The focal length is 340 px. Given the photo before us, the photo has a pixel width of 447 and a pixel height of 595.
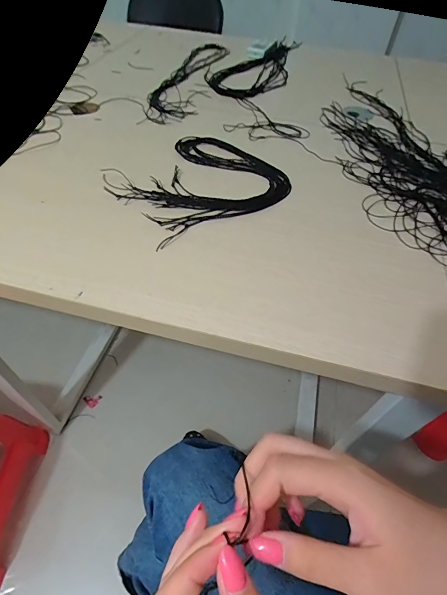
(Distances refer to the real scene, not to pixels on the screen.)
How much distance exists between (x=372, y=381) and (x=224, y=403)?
763mm

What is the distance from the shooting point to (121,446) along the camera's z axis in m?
1.019

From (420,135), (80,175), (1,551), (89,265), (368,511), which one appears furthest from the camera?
(1,551)

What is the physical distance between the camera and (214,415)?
3.388ft

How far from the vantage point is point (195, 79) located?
2.494 ft

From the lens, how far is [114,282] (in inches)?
14.55

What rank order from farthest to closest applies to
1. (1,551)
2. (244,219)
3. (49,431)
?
1. (49,431)
2. (1,551)
3. (244,219)

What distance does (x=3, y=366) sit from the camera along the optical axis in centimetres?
70.3

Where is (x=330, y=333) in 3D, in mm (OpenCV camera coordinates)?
(104, 36, 334)

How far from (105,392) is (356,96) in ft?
3.358

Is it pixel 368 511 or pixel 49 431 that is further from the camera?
pixel 49 431

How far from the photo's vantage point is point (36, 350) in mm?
983

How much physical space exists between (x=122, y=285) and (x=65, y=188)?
0.219 meters

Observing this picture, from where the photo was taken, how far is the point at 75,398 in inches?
40.70

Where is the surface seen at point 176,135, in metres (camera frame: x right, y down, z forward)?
(-0.080, -0.273, 0.574)

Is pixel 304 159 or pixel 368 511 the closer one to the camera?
pixel 368 511

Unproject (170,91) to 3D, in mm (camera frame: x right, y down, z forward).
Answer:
(-109, -421, 695)

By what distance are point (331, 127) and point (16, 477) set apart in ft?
3.440

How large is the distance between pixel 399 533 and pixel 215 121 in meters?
0.640

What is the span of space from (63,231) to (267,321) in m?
0.280

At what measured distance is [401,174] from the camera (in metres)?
0.515

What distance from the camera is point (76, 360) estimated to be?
1036mm

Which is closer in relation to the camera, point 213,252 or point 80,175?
point 213,252
